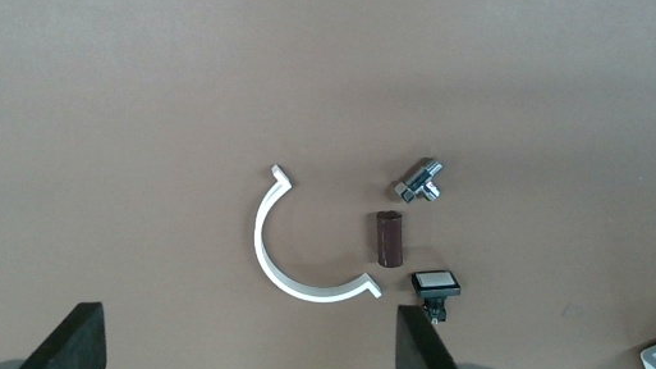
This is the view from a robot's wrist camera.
- On which side of the gripper does the brown block @ 389,237 appear in the picture, right or left?
- Right.
- Which direction, right or left, takes the gripper closer to the metal fitting?
- Right.
- Is advancing the gripper 20 cm too little to take its fingertips up to the metal fitting?
- Yes.
- The brown block @ 389,237 won't move. To reach it, does the metal fitting go up or down in the image?
- Down.
